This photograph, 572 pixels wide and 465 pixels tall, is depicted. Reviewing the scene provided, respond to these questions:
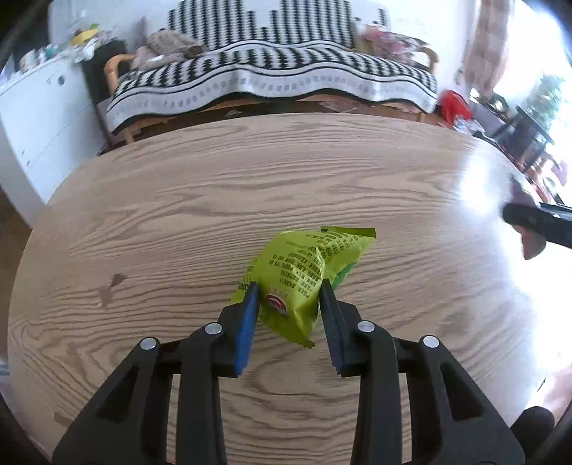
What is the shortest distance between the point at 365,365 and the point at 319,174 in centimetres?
21.4

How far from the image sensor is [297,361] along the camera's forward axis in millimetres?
132

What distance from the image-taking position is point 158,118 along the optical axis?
2.339 feet

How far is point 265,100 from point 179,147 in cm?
64.7

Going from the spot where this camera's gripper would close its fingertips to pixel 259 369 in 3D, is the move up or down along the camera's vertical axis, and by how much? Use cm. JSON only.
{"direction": "down", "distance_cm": 5.8}

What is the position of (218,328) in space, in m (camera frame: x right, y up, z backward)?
(-0.026, -0.037, -0.076)

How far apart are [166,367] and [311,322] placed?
2.91 inches

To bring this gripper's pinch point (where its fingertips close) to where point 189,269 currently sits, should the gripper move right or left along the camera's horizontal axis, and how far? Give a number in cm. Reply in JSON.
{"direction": "left", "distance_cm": 8.2}

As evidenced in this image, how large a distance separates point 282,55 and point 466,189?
0.84 meters

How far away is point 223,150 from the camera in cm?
27.1

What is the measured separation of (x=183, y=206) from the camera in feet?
0.69

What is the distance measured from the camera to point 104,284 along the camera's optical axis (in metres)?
0.15

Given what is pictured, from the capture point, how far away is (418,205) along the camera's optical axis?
0.22 metres

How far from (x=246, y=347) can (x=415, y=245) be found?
0.605 ft

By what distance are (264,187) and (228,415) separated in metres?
0.21

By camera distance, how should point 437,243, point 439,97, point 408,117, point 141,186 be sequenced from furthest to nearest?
point 439,97 → point 408,117 → point 141,186 → point 437,243

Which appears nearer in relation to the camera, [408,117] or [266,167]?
[266,167]

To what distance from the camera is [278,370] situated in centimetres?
12.7

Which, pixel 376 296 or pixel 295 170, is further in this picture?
pixel 295 170

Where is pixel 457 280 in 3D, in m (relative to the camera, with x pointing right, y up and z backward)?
(0.167, -0.048, -0.164)

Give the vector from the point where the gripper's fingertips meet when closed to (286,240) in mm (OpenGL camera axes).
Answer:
(0, 30, -6)

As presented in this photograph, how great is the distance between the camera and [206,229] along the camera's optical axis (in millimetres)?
195

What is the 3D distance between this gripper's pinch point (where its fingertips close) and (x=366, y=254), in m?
0.09

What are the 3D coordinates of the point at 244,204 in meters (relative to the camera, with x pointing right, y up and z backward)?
(-0.042, 0.027, -0.214)

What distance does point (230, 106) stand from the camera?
0.82 m

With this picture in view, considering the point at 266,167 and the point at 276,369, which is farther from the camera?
the point at 266,167

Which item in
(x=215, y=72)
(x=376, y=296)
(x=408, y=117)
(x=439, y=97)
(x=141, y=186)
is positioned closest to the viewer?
(x=376, y=296)
